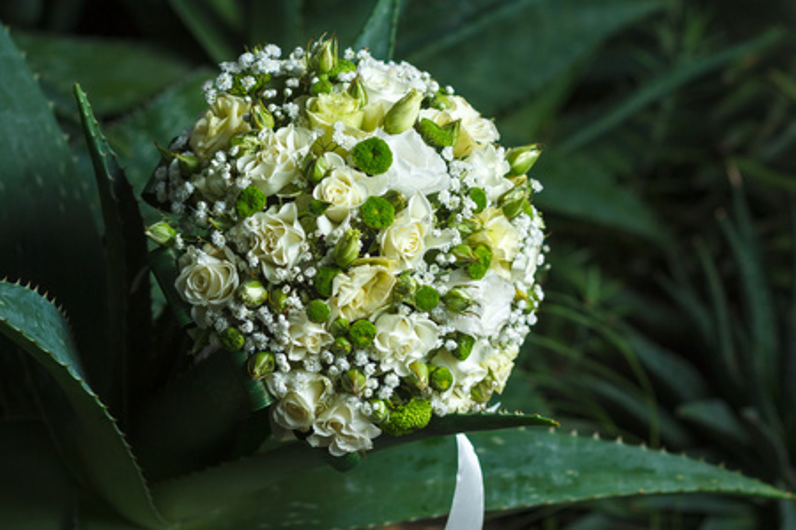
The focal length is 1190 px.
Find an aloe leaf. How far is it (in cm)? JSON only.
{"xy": [121, 269], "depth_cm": 72.5}
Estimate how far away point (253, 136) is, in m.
0.67
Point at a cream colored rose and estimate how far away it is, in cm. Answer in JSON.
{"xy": [276, 158], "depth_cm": 65.5}
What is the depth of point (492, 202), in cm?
71.3
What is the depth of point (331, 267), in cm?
65.5
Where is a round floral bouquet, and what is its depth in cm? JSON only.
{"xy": [352, 241], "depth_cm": 64.1}
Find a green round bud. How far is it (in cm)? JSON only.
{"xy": [407, 417], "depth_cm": 66.0}
